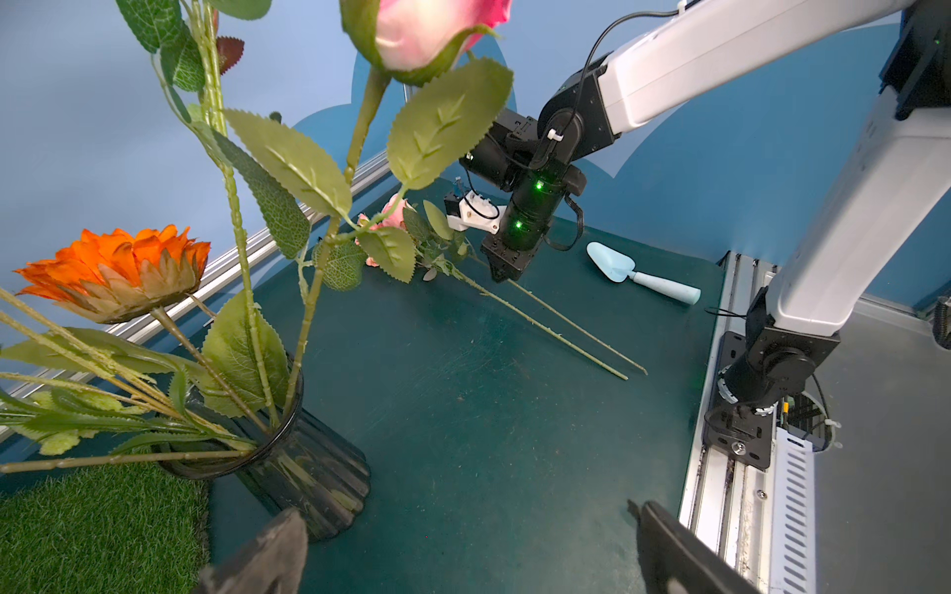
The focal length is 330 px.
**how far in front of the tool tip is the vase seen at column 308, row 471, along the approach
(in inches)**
5.4 inches.

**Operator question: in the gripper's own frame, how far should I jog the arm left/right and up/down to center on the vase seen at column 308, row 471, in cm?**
Left by 13.6 centimeters, then down by 14.4 centimeters.

